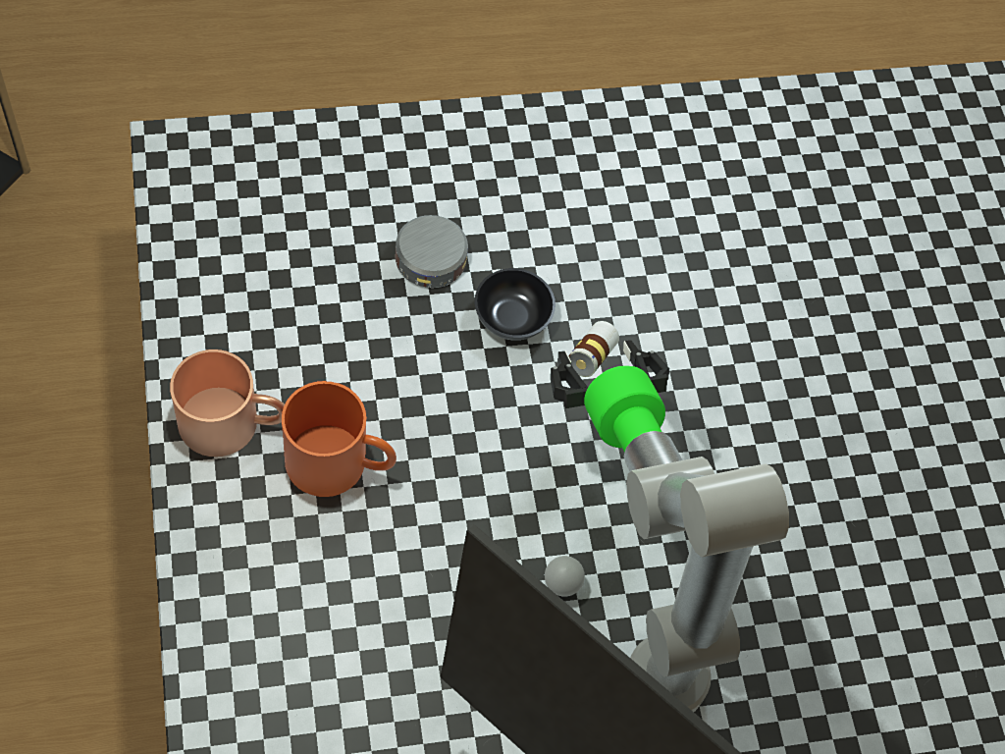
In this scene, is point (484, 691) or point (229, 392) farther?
point (229, 392)

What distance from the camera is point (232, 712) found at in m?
1.553

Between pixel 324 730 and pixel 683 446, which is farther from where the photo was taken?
pixel 683 446

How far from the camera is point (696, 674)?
152.1 centimetres

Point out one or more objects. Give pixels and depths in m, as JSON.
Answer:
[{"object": "can", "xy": [431, 251], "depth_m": 1.798}, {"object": "bowl", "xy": [514, 303], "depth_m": 1.810}]

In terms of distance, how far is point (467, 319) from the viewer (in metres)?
1.799

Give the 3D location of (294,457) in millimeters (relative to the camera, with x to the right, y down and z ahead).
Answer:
(-218, 85, 1614)

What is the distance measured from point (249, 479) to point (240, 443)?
41 millimetres

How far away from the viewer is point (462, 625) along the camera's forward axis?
4.341 feet

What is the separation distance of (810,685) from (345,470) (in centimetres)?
54.1

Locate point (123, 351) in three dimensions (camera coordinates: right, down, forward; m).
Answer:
(-0.634, -0.042, 2.570)

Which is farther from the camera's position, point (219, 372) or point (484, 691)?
point (219, 372)

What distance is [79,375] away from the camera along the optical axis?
2.541 m

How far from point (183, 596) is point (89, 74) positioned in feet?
5.003

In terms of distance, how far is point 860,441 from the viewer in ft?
5.802

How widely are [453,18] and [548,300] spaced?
1342 millimetres

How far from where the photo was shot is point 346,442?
170.4cm

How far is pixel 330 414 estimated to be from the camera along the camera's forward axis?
66.50 inches
